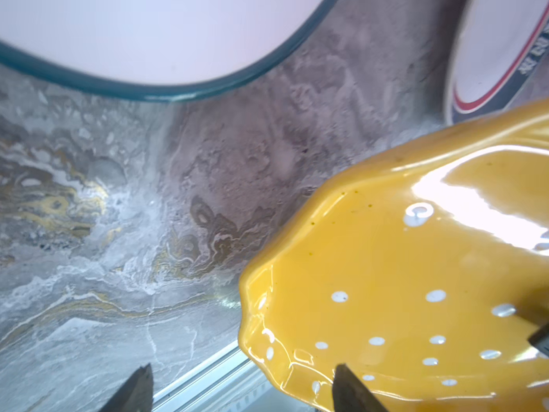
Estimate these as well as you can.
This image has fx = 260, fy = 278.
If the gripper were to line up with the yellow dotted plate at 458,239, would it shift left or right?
right
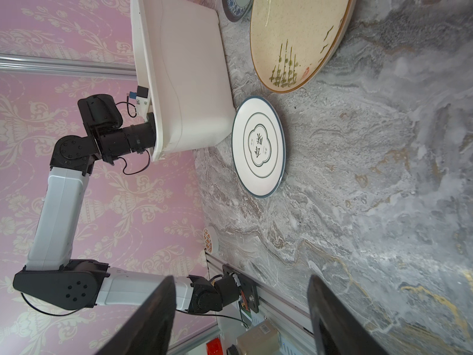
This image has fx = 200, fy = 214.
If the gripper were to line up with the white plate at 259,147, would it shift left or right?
right
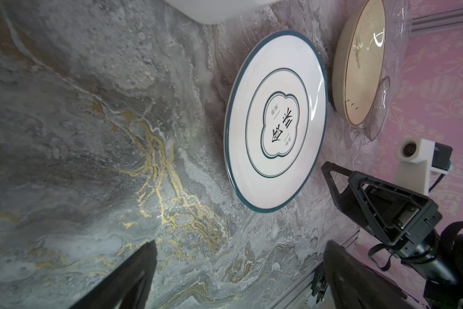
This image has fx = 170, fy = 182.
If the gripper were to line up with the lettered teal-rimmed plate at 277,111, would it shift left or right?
right
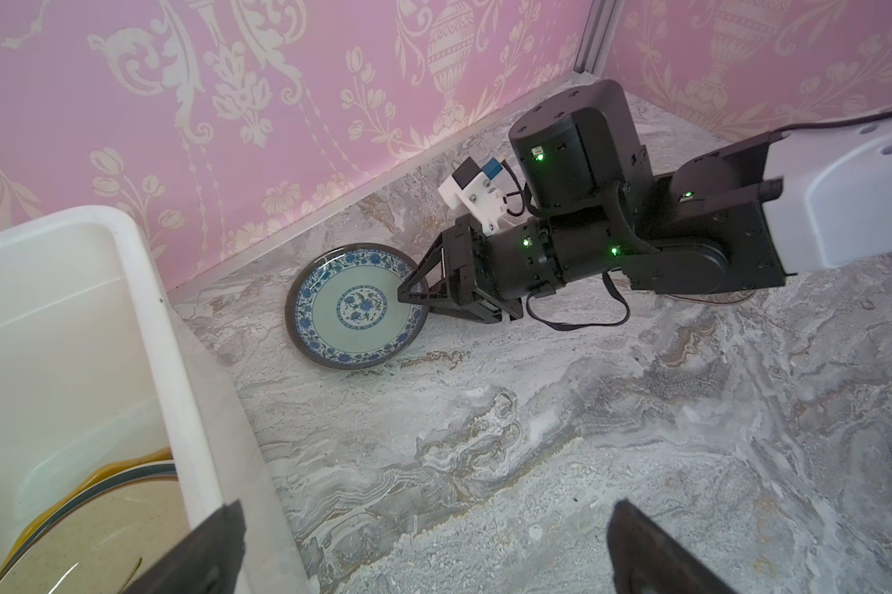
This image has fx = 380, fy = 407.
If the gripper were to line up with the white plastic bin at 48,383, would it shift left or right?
left
